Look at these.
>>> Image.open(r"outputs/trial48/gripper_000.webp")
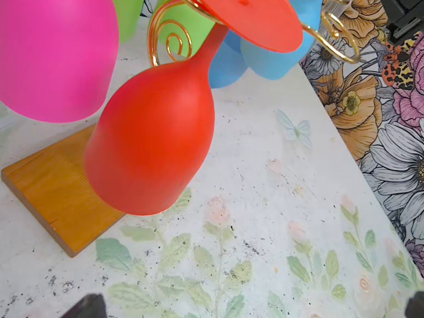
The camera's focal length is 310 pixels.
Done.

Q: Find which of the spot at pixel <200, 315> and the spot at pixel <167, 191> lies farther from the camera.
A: The spot at pixel <200, 315>
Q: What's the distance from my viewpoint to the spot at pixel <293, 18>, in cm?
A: 16.6 cm
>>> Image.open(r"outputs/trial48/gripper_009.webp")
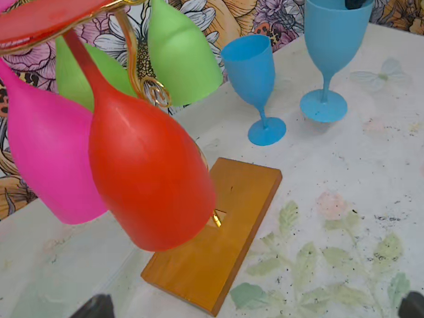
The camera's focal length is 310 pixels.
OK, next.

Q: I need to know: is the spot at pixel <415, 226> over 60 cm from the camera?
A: No
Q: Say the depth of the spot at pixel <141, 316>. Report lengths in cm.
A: 42.9 cm
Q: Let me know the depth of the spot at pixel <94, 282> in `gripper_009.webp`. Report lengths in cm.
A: 49.4 cm
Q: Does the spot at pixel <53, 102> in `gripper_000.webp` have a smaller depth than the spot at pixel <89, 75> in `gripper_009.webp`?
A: No
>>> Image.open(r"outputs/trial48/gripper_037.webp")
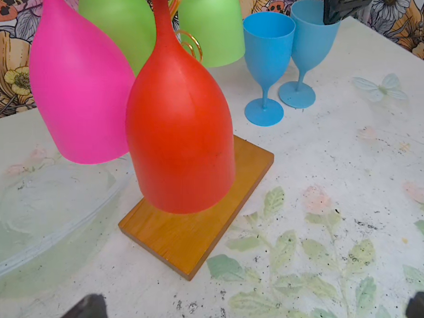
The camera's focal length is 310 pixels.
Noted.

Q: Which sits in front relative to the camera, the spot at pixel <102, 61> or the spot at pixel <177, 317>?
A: The spot at pixel <102, 61>
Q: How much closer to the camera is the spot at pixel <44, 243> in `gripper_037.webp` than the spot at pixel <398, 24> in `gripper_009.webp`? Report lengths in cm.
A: 28.5 cm
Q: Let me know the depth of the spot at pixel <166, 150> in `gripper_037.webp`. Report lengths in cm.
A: 20.9 cm
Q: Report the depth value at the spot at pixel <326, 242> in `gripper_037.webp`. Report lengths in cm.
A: 40.8 cm
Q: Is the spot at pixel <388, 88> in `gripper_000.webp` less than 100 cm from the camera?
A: Yes
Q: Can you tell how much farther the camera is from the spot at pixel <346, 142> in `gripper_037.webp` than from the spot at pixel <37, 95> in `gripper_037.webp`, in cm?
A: 25.5 cm
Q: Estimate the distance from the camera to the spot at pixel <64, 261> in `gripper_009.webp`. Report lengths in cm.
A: 54.5 cm
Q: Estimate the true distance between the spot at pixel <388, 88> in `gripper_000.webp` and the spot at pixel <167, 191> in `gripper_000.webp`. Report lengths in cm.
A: 73.7 cm
